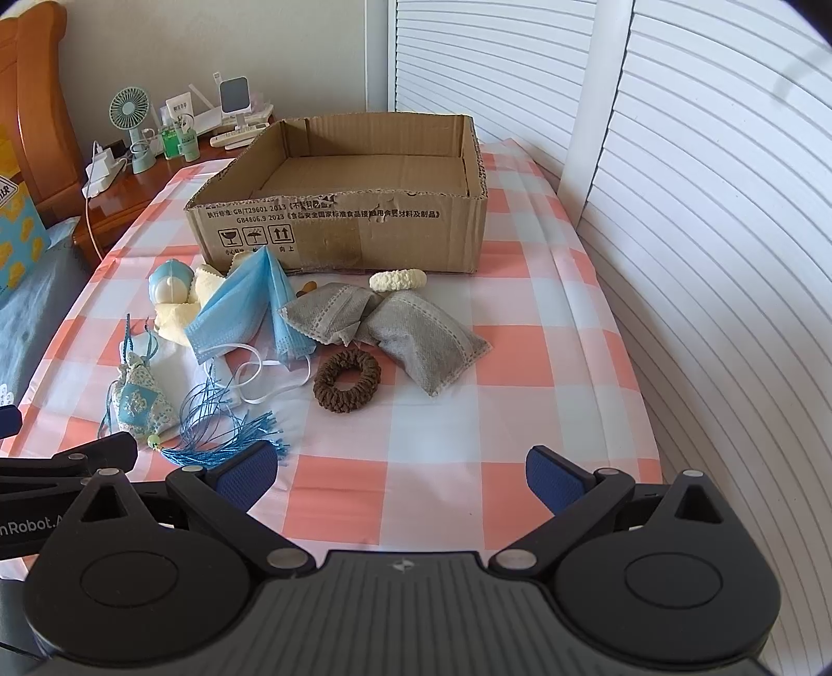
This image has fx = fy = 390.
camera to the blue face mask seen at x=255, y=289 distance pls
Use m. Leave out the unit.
0.263
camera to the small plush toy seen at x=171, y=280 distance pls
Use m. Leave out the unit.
0.281
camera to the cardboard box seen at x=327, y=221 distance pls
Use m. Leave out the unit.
0.289
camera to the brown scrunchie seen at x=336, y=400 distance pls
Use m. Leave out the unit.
0.241
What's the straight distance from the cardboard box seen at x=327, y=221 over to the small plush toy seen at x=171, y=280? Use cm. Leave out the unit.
14.2
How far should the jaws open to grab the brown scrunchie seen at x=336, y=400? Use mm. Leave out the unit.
47
